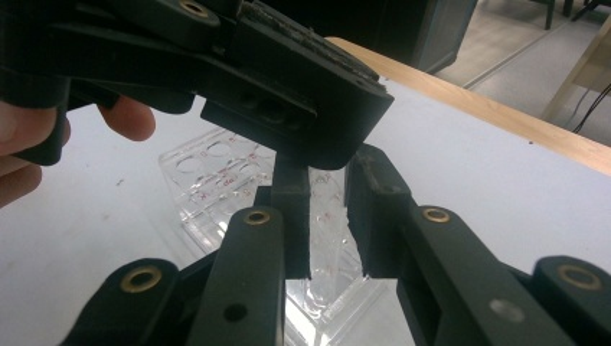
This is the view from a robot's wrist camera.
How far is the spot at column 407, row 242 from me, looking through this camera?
7.7 cm
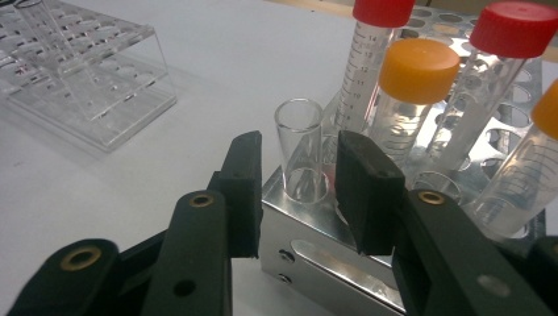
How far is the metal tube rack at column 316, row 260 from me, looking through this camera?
12.4 cm
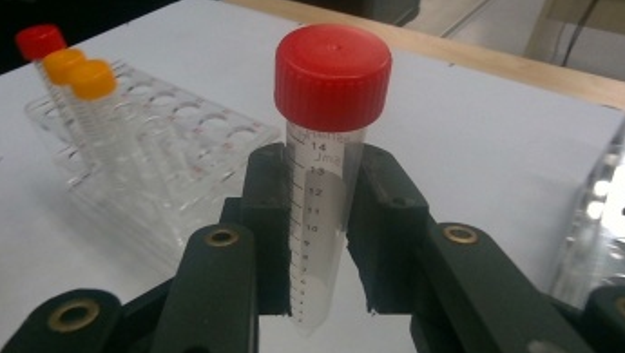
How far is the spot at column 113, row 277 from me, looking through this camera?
23.8 cm
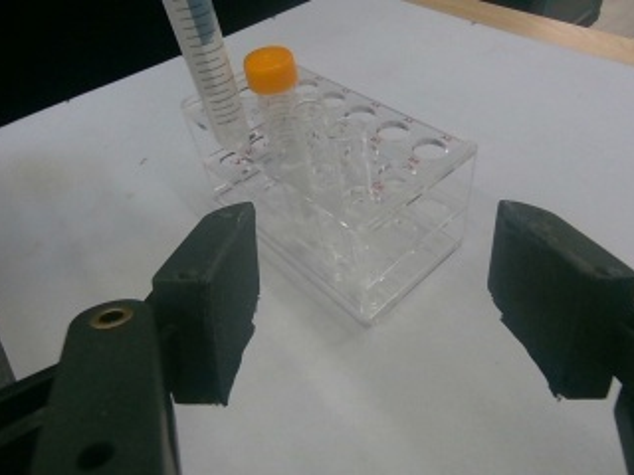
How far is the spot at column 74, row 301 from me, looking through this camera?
26.2 cm
